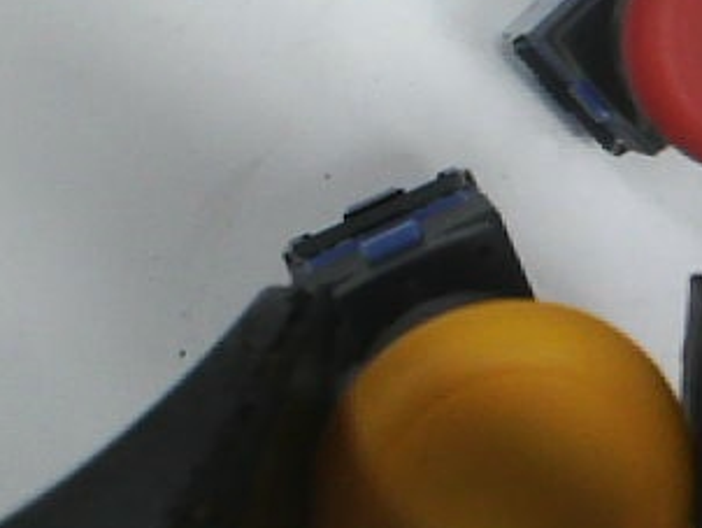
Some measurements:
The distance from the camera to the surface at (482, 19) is 20.8 cm.
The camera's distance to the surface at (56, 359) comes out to 21.7 cm.
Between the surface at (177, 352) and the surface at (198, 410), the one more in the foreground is the surface at (198, 410).
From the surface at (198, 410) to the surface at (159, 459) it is 0.9 cm.
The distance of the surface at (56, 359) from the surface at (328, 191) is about 5.6 cm.
